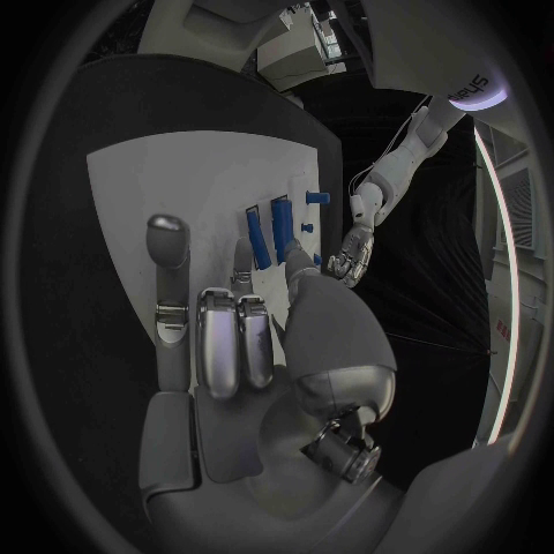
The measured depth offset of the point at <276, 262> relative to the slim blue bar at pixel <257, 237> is 4 cm.
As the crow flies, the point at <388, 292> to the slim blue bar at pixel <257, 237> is 85 cm.
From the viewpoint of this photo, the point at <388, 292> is 70 cm away.
